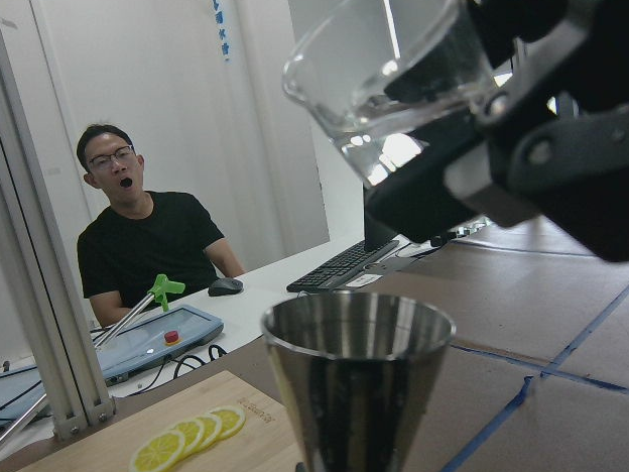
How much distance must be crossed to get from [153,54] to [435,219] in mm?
2779

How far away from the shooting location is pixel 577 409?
45.5 centimetres

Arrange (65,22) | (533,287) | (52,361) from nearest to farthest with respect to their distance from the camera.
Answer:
1. (52,361)
2. (533,287)
3. (65,22)

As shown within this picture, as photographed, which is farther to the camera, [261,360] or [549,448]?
[261,360]

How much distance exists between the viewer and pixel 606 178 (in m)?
0.072

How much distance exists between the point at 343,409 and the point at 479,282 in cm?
76.8

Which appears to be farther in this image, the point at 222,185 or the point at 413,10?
the point at 222,185

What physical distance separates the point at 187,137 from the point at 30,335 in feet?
7.632

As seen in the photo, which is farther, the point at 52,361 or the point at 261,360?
the point at 261,360

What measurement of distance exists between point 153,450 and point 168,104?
2.447m

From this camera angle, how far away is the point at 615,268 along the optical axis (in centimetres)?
77.6

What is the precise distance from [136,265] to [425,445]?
1.361m

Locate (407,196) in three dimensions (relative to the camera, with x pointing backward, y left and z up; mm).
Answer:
(-121, -24, 10)

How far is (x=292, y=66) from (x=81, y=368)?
1.816ft

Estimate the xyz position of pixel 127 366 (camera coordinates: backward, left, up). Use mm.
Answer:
(-924, 369, -258)

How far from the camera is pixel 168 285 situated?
1.257 m

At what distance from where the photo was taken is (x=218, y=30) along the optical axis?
2.604 m

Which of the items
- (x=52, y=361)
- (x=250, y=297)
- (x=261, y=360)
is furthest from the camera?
(x=250, y=297)

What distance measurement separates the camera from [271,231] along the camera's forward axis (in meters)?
2.805

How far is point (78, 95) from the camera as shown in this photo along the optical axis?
2317 millimetres

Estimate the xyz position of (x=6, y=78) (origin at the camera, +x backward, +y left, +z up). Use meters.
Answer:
(-0.499, 0.330, 0.169)

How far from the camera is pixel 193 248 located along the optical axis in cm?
170.2

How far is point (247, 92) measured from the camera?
8.607ft
